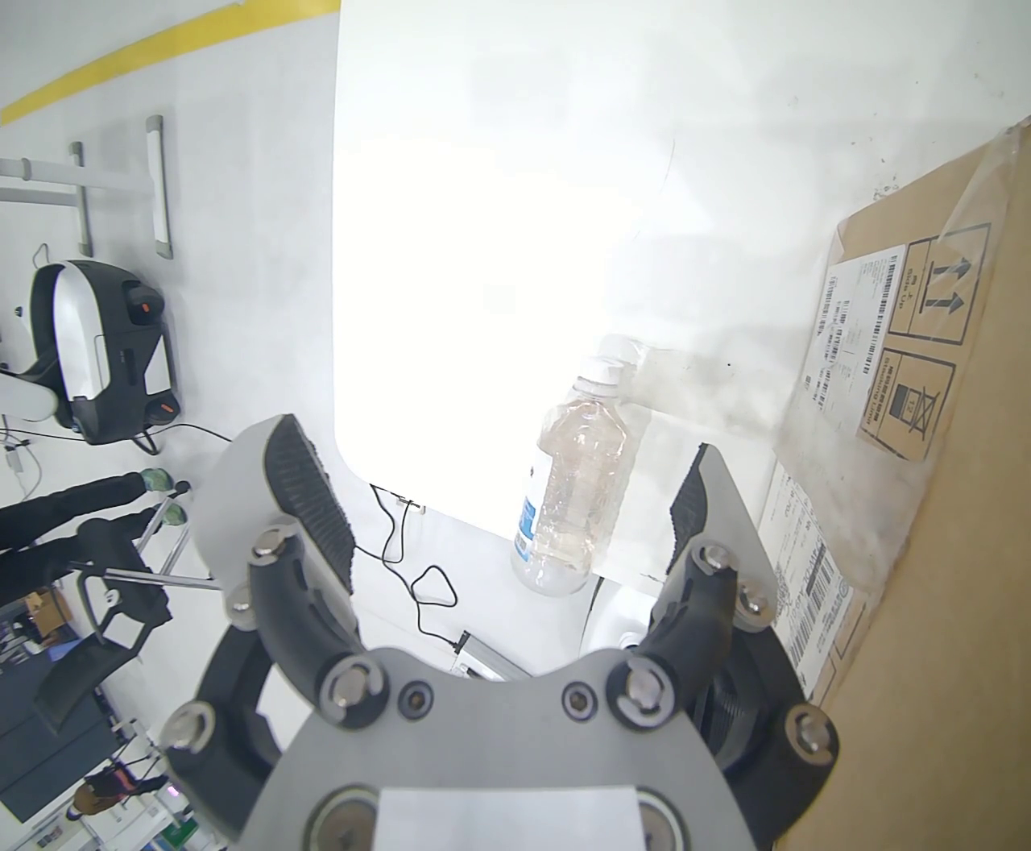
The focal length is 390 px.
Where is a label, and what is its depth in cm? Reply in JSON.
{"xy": [542, 462], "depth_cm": 27.0}
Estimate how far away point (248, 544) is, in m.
0.085
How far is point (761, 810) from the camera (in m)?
0.053
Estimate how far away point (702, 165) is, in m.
0.228
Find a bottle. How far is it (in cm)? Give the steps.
Pixel: (570, 509)
Edges: (550, 595), (604, 357)
Size in the image = √((604 − 550)² + (595 − 357)²) = 244 px
Physical size ≈ 18.3 cm
Distance = focal length × physical size / size in the image = 390 × 18.3 / 244 = 29.2 cm
